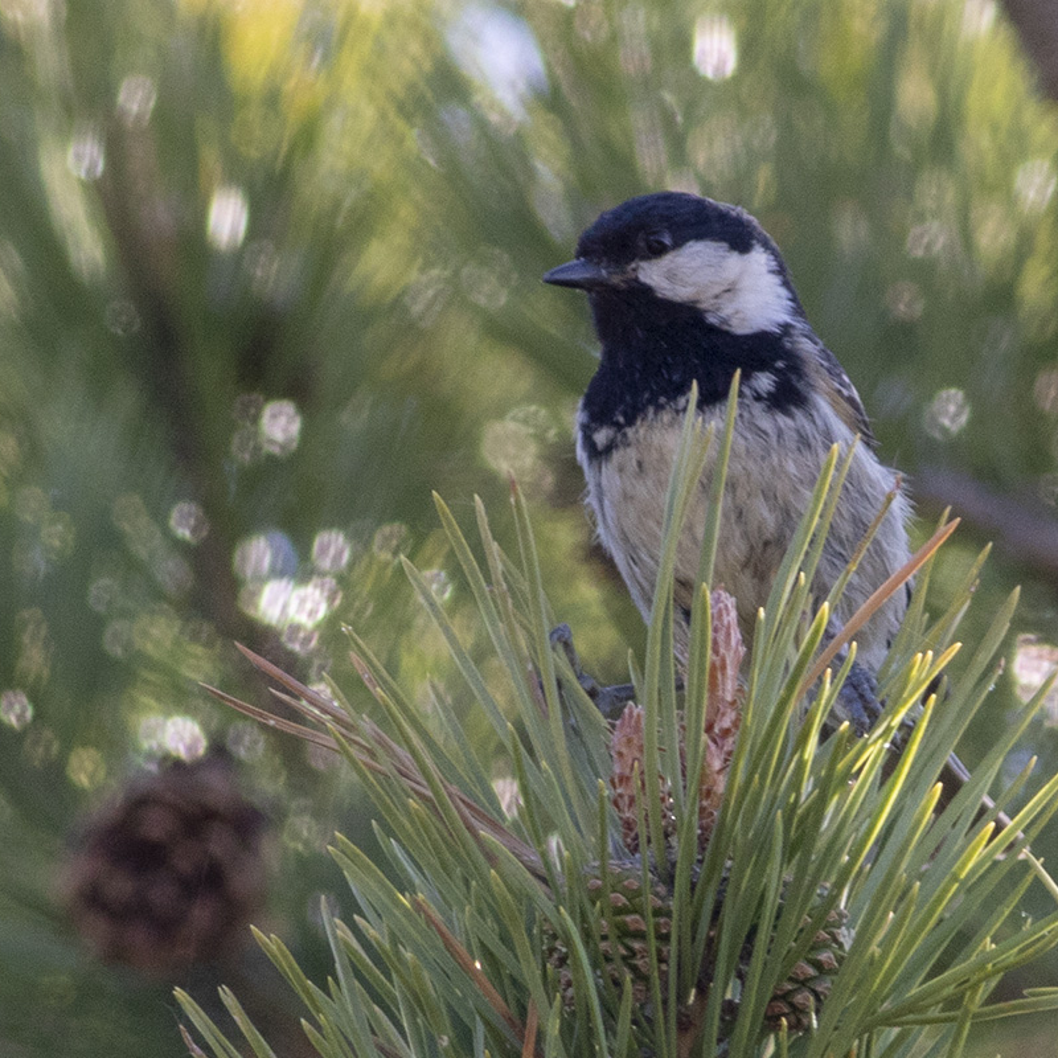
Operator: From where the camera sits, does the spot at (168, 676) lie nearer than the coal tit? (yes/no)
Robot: Yes
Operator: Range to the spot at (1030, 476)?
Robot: Its depth is about 10.7 inches.
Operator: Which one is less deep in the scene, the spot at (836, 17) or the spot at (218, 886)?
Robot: It looks like the spot at (218, 886) is nearer.
